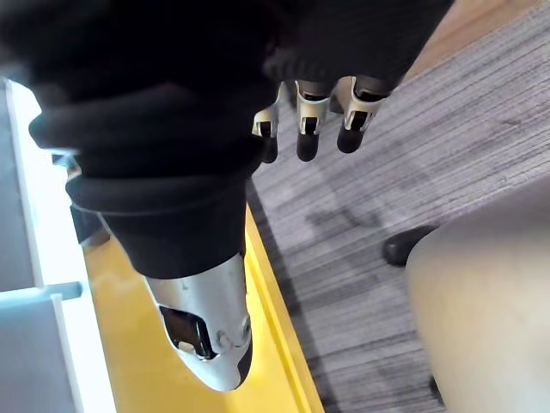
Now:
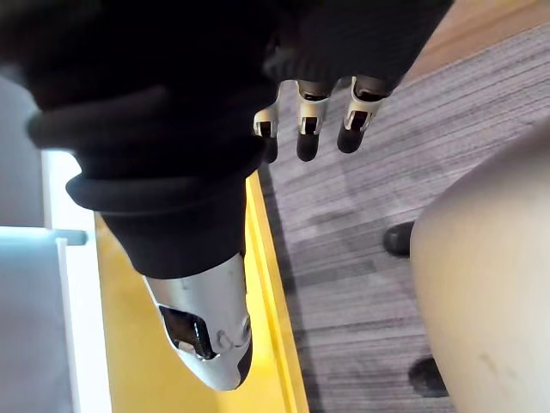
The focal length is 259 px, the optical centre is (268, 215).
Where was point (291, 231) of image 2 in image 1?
[290, 255]
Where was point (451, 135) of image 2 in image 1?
[432, 142]
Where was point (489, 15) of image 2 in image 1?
[451, 24]
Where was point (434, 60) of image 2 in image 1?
hidden
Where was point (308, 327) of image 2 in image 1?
[322, 352]
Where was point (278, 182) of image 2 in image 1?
[269, 208]
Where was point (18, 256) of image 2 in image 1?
[13, 319]
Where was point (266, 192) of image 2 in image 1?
[259, 219]
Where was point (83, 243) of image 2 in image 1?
[79, 295]
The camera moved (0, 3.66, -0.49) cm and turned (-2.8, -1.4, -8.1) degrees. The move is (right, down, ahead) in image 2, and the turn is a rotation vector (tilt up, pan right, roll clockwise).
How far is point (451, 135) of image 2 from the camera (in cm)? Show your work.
Same point in image 1: (432, 142)
Lens distortion: small
Corrected for the turn = (432, 142) rotated by (2.8, 1.4, 8.1) degrees = (453, 152)
Disparity in y = 152 - 135 = 17 px
Pixels from centre = 152 - 215 = -63 px
Depth = (focal length · move down - pixels from centre · move ahead) / disparity = (259 · 3.66 - (-63) · (-0.49)) / 17 = (947.94 - 30.87) / 17 = 917.07 / 17 = 53.9 cm
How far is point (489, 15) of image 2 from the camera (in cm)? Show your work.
Same point in image 1: (451, 24)
Lens distortion: too large to triangulate
Depth by eye ≈ 45.2 cm
